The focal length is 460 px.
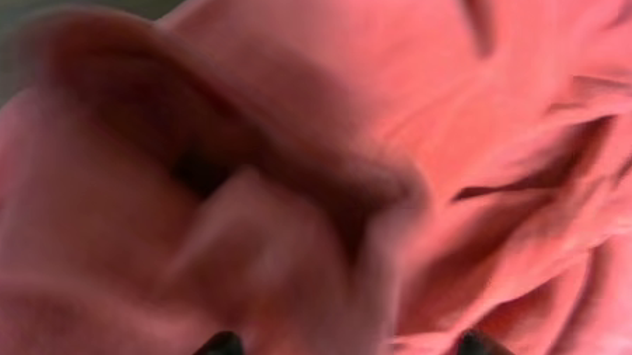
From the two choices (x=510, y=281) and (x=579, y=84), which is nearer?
(x=510, y=281)

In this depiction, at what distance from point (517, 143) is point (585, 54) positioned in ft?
0.172

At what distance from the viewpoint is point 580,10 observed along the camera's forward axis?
19.4 centimetres

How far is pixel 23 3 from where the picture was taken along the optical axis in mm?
171

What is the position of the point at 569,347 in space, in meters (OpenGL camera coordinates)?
(0.103, -0.069, -0.174)

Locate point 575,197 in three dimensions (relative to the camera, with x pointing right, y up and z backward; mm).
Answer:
(109, -8, -182)

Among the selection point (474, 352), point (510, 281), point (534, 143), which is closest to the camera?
point (474, 352)

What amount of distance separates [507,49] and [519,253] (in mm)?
82

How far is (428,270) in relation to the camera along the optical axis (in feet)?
0.598

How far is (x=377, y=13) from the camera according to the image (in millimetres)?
176

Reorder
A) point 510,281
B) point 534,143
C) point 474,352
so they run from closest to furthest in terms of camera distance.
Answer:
point 474,352 → point 510,281 → point 534,143

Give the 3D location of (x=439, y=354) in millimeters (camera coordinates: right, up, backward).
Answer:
(48, -68, -170)

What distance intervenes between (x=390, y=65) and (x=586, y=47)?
9.5 cm

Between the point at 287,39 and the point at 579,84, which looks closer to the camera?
the point at 287,39

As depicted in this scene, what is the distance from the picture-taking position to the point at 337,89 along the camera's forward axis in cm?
17.4

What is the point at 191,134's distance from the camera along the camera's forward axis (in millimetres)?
164

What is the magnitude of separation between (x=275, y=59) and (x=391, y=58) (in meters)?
0.044

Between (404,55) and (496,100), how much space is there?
45mm

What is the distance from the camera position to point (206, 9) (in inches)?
6.52

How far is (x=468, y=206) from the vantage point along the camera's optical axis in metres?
0.188

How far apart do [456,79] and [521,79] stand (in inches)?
1.23

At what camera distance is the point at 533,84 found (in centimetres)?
18.7

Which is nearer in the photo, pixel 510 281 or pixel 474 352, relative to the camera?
pixel 474 352
